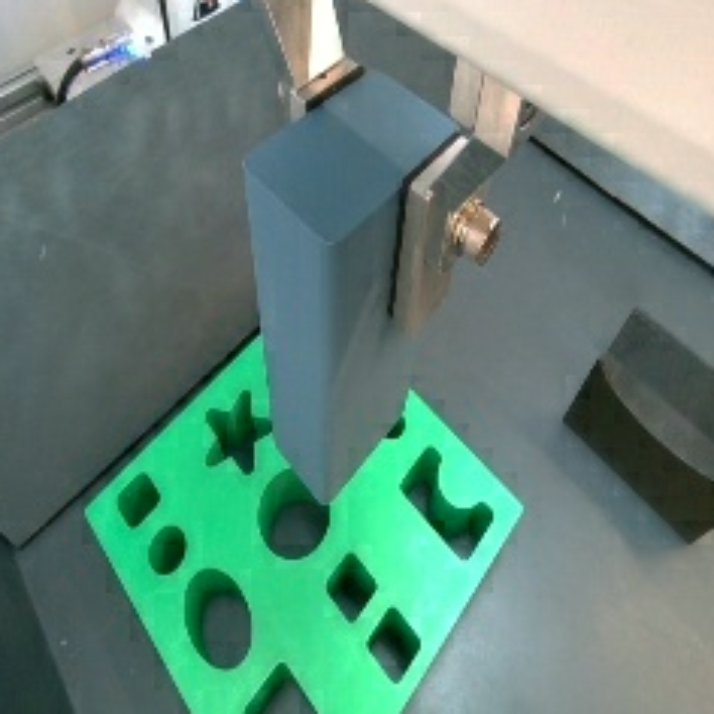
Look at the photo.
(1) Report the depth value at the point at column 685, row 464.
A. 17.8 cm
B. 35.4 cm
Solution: B.
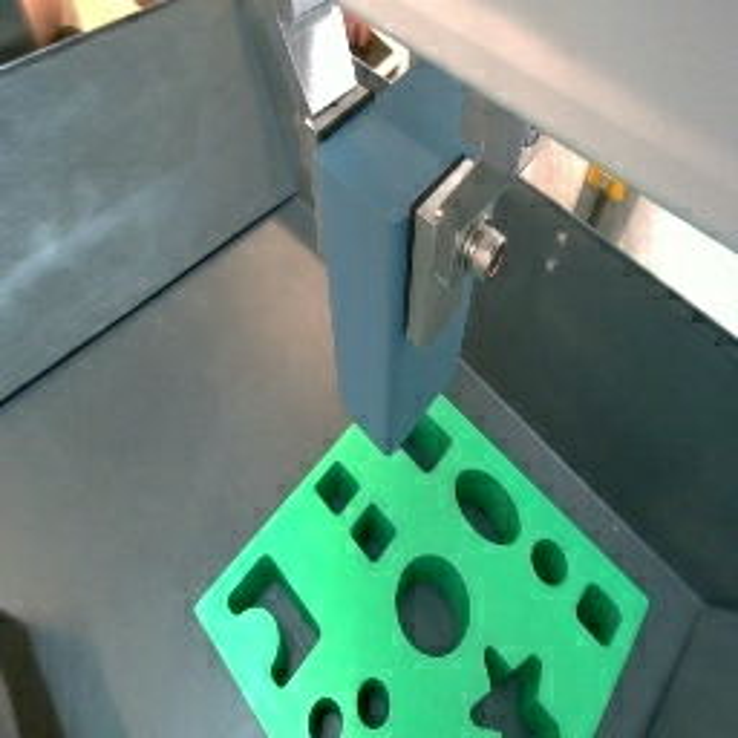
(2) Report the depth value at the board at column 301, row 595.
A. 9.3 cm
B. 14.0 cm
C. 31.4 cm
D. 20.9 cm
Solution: C.
